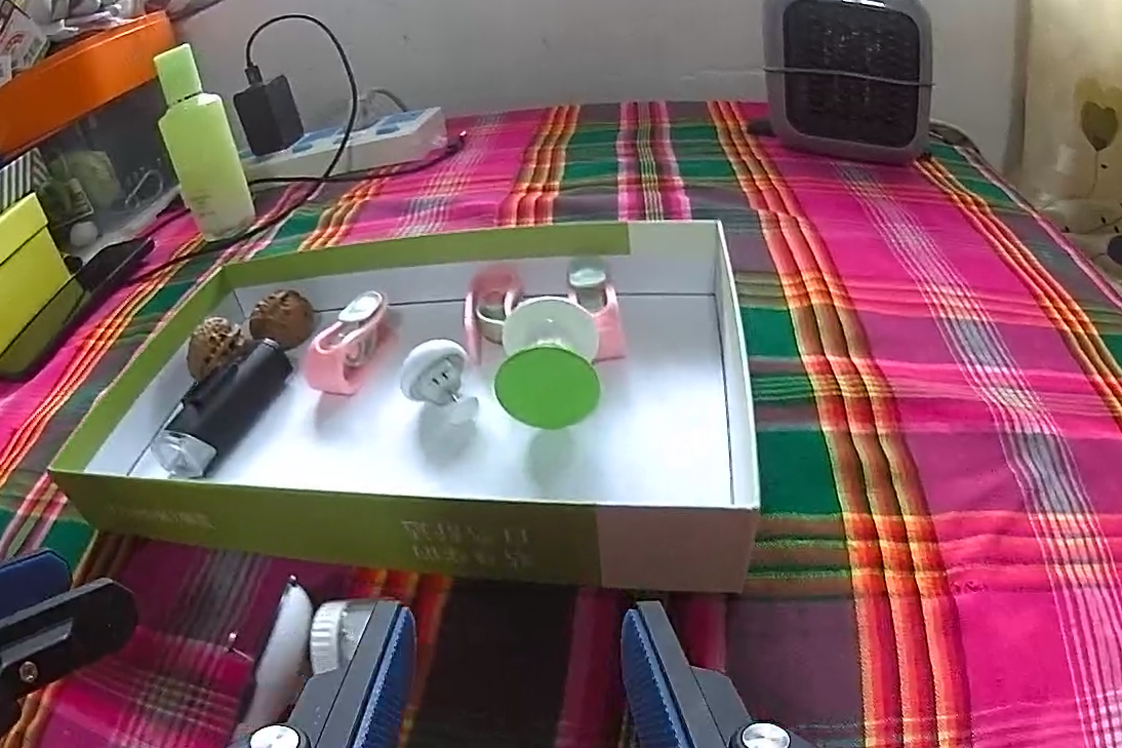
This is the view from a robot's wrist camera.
| estimated width of the green disc | 3 cm. |
| distance the grey heater at pixel (850, 39) to the green bottle at pixel (195, 127) | 45 cm. |
| Distance (the green disc at pixel (548, 387), the power strip at pixel (405, 136)) | 35 cm. |
| camera depth of the green bottle | 36 cm. |
